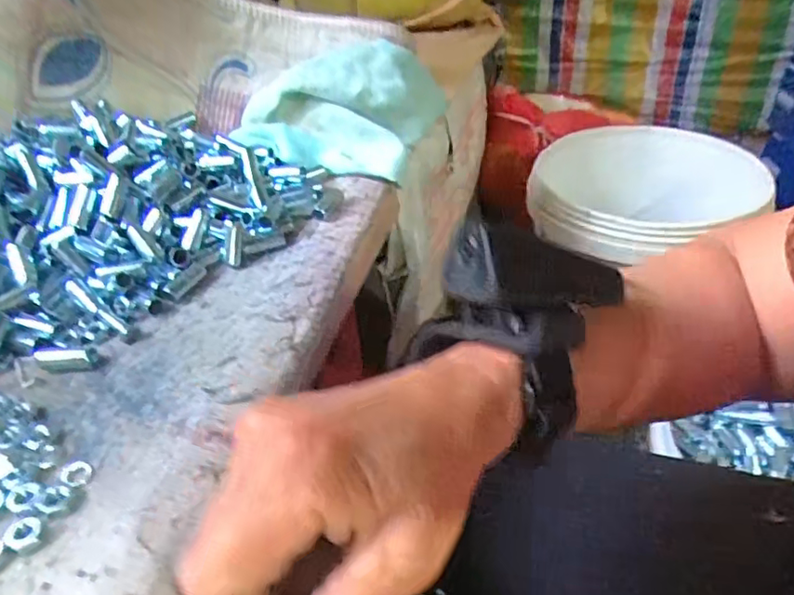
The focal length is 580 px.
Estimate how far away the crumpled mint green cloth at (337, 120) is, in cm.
58.1
